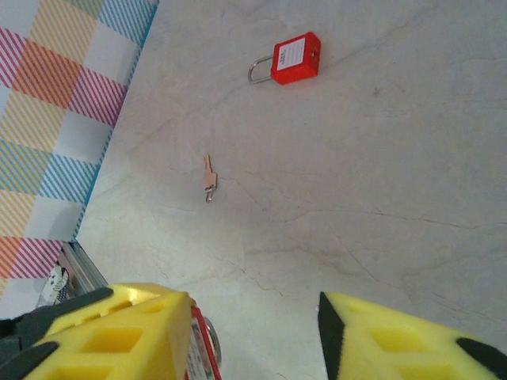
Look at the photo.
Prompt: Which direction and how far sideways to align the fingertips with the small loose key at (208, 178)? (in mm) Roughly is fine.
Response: 53 millimeters left

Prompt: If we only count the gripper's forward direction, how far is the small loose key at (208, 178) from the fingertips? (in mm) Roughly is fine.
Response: around 282 millimeters

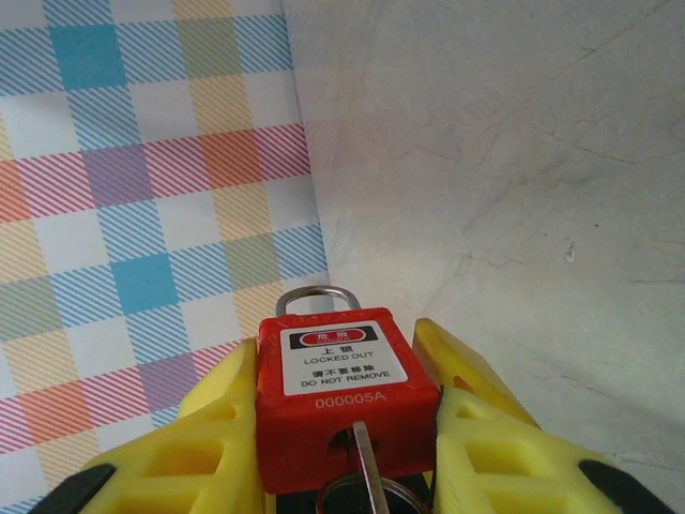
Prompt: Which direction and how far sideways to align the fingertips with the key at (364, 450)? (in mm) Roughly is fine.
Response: 4 millimeters right

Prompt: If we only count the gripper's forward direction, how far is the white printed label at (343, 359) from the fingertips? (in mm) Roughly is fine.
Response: around 7 millimeters

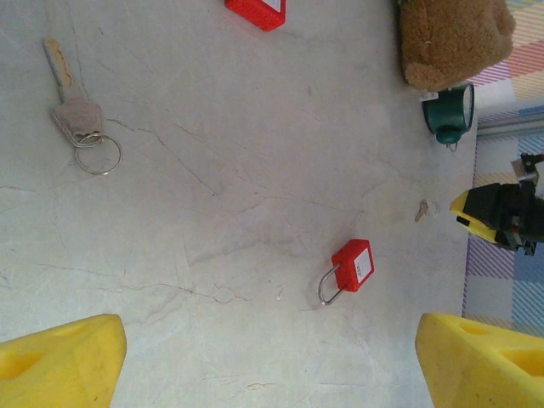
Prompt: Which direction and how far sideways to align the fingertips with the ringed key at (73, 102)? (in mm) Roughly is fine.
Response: 98 millimeters left

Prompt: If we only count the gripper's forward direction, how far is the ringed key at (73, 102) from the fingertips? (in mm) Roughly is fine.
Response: around 104 millimeters

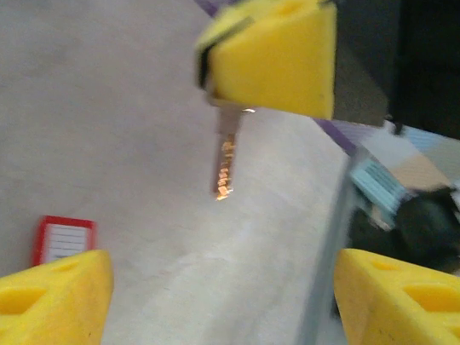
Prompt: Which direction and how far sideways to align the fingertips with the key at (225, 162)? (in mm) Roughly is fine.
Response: 1 millimeter right

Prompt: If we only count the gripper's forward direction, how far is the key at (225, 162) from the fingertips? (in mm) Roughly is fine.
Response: around 33 millimeters

